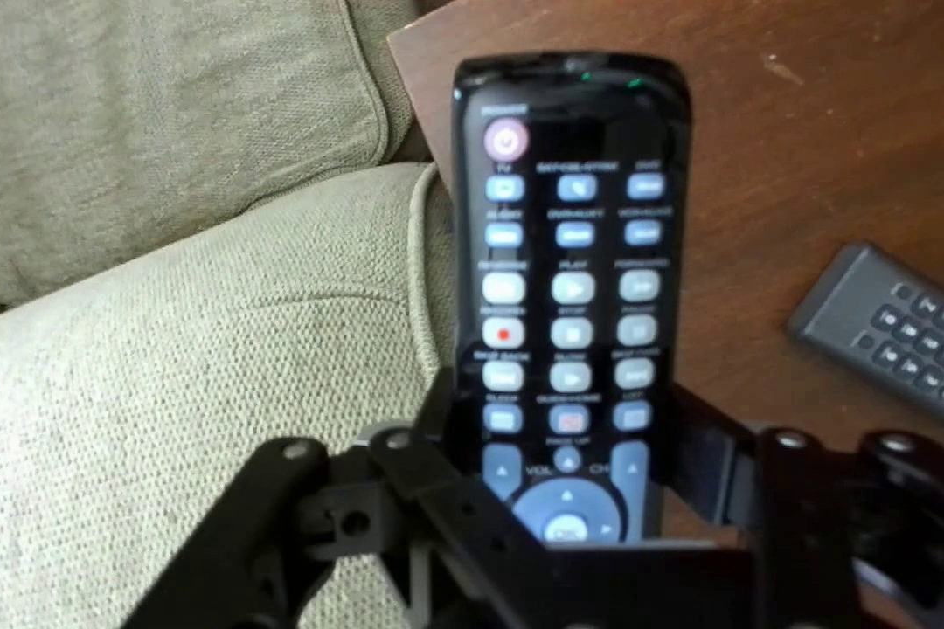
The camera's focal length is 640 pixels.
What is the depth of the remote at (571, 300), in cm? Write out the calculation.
Real size ≈ 4.6 cm
Edge pixels: (458, 300), (676, 300)
Size in the image = 676 − 458 = 218 px
Depth = focal length × real size ÷ size in the image = 640 × 4.6 ÷ 218 = 13.5 cm
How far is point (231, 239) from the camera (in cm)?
31.8
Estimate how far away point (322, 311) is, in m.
0.262
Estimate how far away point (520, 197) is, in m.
0.130
